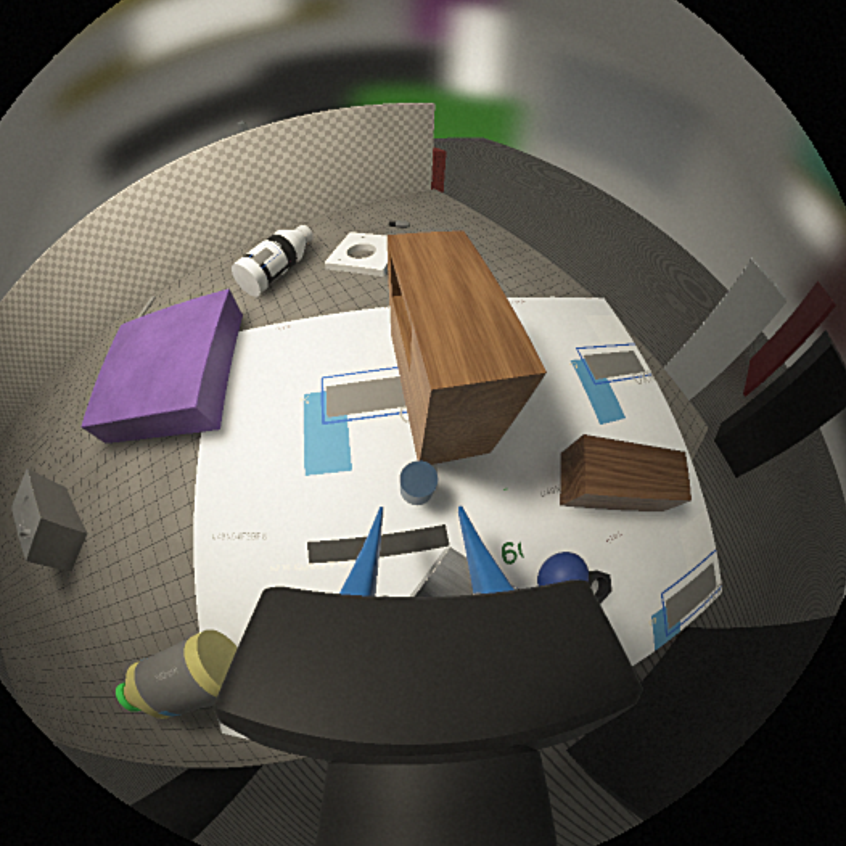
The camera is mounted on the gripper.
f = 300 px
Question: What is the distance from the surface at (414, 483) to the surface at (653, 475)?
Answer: About 8.0 inches

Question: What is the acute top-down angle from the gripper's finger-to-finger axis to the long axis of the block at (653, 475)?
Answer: About 11 degrees

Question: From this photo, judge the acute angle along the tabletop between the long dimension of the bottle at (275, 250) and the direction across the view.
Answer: About 63 degrees

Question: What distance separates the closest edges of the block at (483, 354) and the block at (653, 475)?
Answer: About 2.6 inches

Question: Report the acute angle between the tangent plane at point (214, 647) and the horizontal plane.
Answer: About 90 degrees

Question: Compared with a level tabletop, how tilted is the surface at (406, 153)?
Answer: About 90 degrees

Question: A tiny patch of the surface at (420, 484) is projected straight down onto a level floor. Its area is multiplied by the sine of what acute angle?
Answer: About 89 degrees

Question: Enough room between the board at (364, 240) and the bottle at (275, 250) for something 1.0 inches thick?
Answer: Yep

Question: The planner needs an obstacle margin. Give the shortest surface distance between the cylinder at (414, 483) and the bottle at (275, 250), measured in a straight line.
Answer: About 11.1 inches

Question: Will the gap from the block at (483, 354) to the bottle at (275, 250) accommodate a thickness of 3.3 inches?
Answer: Yep

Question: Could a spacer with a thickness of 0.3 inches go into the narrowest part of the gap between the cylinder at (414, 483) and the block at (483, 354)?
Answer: Nope

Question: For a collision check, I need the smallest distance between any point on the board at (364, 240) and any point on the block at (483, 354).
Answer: About 4.1 inches

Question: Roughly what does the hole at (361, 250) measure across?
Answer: About 1.6 inches

